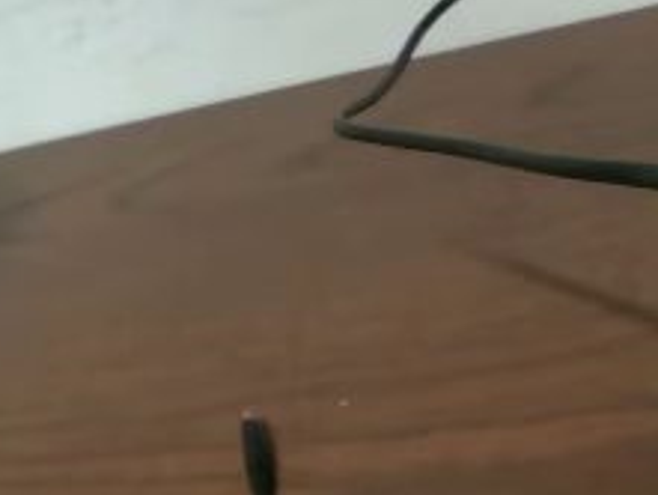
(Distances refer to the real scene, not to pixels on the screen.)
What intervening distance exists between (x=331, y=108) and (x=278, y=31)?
0.069 meters

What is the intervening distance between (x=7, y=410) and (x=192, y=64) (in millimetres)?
282

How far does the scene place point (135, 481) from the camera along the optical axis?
35.8cm

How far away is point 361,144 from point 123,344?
17.2cm

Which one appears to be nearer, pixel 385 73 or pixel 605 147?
pixel 605 147

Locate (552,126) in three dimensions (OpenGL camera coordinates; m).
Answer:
(0.114, 0.061, -0.483)

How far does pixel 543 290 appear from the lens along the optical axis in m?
0.377

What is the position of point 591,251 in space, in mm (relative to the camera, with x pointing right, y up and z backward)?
(107, -2, -387)

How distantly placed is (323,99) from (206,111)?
0.084 m

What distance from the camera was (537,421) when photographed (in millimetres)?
319

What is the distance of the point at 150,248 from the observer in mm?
500

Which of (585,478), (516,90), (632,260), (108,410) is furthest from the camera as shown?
(516,90)

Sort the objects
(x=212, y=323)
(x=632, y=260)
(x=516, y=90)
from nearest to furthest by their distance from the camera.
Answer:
(x=632, y=260)
(x=212, y=323)
(x=516, y=90)

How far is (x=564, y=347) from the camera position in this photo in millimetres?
346

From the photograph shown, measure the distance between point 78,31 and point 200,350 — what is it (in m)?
0.294

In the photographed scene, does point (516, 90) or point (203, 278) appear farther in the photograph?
point (516, 90)

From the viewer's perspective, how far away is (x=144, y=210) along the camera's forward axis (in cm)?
53.8

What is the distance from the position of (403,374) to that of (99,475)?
119 millimetres

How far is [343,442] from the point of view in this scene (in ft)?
1.116

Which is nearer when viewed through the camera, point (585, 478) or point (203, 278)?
point (585, 478)

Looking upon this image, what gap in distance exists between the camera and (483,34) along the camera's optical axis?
0.599 meters

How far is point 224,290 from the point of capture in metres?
0.447

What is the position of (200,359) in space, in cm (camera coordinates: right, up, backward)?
(-5.2, -4.7, -40.8)
